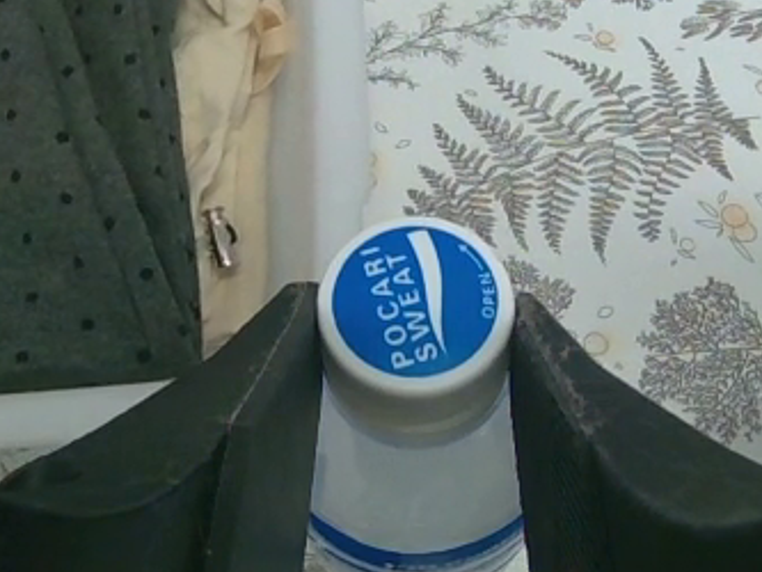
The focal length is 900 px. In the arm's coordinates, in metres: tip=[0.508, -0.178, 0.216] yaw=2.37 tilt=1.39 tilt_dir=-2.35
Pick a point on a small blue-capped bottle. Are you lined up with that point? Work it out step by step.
Small blue-capped bottle: at (415, 502)
Spot straight below the gripper: (410, 311)
Error right in the picture ≈ 0.001 m
Error up in the picture ≈ -0.030 m
Picture right, in the arm's axes = (cos(yaw), sin(yaw)) = (cos(2.37), sin(2.37)) = (-0.717, 0.697)
Picture up, in the arm's axes = (-sin(yaw), cos(yaw)) = (-0.697, -0.717)
Move = error right · picture right + error up · picture up = 0.001 · (-0.717, 0.697) + (-0.030) · (-0.697, -0.717) = (0.020, 0.022) m
New position = tip + move = (0.508, -0.178) + (0.020, 0.022) = (0.528, -0.156) m
Distance to move = √(0.020² + 0.022²) = 0.030 m
Lined up (within 0.02 m)? 0.030 ≥ 0.02, so no
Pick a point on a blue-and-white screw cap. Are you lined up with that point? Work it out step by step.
Blue-and-white screw cap: at (415, 307)
Spot straight below the gripper: (410, 311)
Error right in the picture ≈ 0.001 m
Error up in the picture ≈ -0.009 m
Picture right, in the arm's axes = (cos(yaw), sin(yaw)) = (cos(2.37), sin(2.37)) = (-0.717, 0.697)
Picture up, in the arm's axes = (-sin(yaw), cos(yaw)) = (-0.697, -0.717)
Move = error right · picture right + error up · picture up = 0.001 · (-0.717, 0.697) + (-0.009) · (-0.697, -0.717) = (0.006, 0.007) m
New position = tip + move = (0.508, -0.178) + (0.006, 0.007) = (0.514, -0.171) m
Distance to move = √(0.006² + 0.007²) = 0.009 m
Lined up (within 0.02 m)? 0.009 < 0.02, so yes
